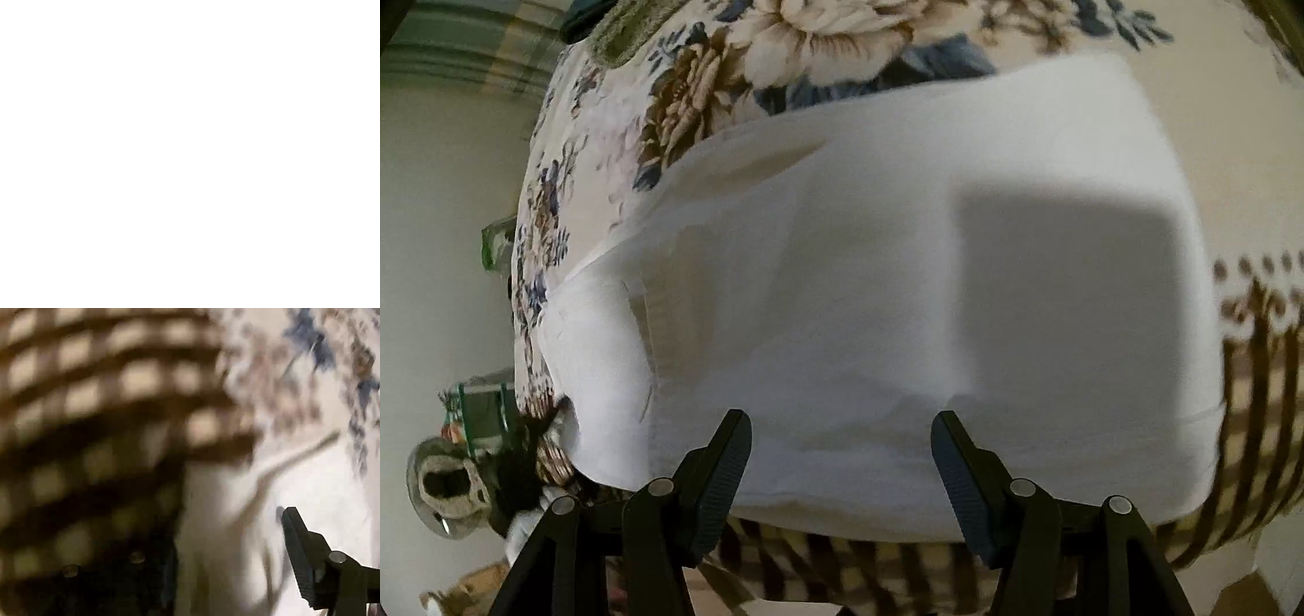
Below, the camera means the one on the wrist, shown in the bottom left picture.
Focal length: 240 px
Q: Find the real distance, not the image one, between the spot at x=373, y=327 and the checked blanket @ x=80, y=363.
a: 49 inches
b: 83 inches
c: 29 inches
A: c: 29 inches
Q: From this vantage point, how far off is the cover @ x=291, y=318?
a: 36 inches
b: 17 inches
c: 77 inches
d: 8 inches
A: d: 8 inches
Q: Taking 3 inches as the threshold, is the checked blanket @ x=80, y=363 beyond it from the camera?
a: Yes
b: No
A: a: Yes
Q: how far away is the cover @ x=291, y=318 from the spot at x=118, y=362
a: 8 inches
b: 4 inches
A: a: 8 inches
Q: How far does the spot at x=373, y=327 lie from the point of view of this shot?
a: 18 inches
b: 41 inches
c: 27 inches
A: a: 18 inches
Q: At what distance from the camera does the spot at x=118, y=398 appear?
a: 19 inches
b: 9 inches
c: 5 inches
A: c: 5 inches
